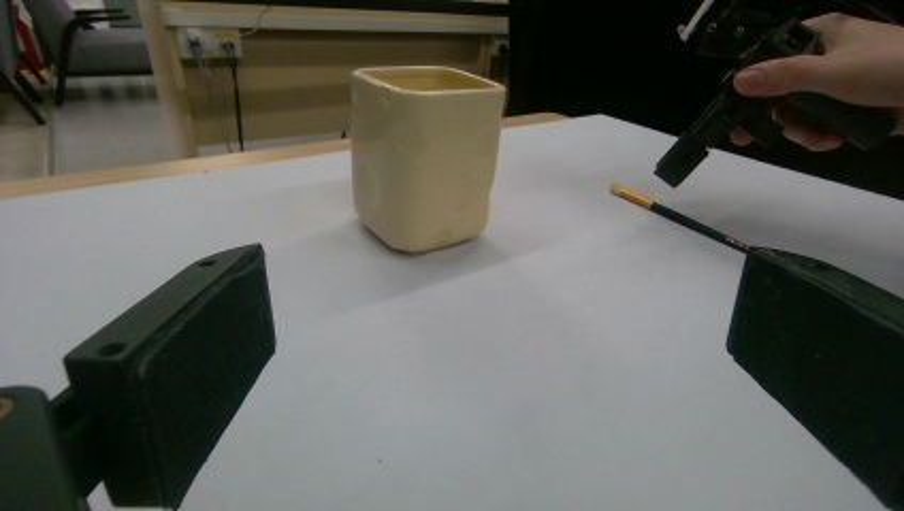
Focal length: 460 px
gripper aperture needed for the cup?

3.9in.

